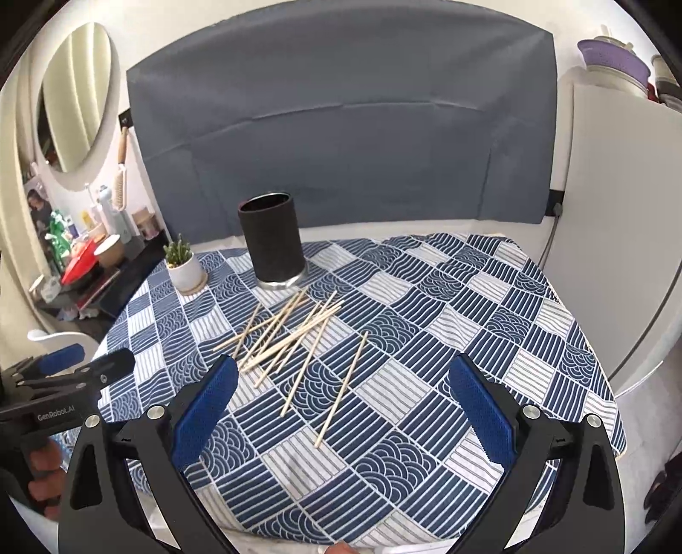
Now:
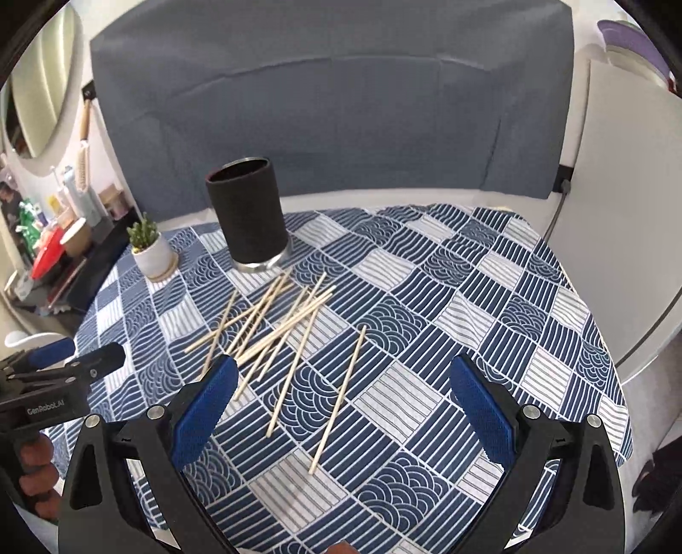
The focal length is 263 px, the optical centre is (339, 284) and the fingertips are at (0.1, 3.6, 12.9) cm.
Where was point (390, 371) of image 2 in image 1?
[386, 366]
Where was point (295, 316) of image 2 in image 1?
[309, 324]
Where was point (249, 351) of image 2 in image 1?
[269, 350]
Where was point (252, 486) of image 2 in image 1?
[264, 458]
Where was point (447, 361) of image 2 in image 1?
[436, 359]
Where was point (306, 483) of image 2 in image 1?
[311, 455]
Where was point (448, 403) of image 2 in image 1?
[436, 393]
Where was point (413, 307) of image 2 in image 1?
[409, 318]
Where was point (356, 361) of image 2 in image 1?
[358, 358]
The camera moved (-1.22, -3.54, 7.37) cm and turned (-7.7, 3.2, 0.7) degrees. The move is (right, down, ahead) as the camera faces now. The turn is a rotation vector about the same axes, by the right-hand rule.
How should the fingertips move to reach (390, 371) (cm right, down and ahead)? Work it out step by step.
Same point in image 1: (386, 366)
Lens distortion: small
With the camera's turn undone = (386, 366) rotated by (7.7, -3.2, -0.7) degrees = (370, 328)
Parallax in y = 328 - 371 = -43 px
Pixels from centre = 328 - 284 = 44 px
Depth = (focal length * move down - pixels from centre * move ahead) / parallax = (263 * (-3.54) - 44 * 7.37) / (-43) = (-931.02 - 324.28) / (-43) = -1255.3 / (-43) = 29.2 cm
Right of the camera ≈ 5.9 cm
Down from the camera ≈ 10.2 cm
Offset = (right, down, depth) - fingertips = (5.9, 10.2, 29.2) - (0.1, 3.6, 12.9) = (5.8, 6.6, 16.3) cm
If I closed now, would that point be between the fingertips? no
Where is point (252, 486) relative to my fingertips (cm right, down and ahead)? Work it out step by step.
Same point in image 1: (264, 458)
Lens distortion: too large to triangulate
Estimated depth ≈ 20.0 cm
Right of the camera ≈ -9.0 cm
Down from the camera ≈ 20.8 cm
Offset = (right, down, depth) - fingertips = (-9.0, 20.8, 20.0) - (0.1, 3.6, 12.9) = (-9.1, 17.2, 7.1) cm
If I closed now, would that point be between the fingertips? no
